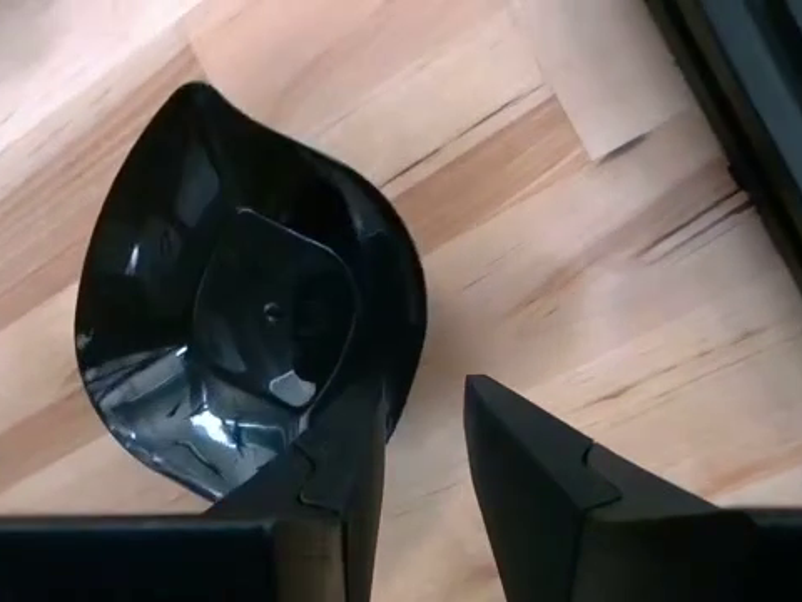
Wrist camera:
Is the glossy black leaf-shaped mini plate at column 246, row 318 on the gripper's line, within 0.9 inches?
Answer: no
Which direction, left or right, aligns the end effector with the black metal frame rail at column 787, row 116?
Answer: right
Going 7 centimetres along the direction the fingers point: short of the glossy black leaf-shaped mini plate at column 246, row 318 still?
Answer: no
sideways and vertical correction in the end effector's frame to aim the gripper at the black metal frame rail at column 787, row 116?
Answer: 7.2 centimetres right / 5.3 centimetres up
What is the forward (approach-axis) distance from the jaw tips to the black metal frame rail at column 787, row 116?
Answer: 1.9 centimetres
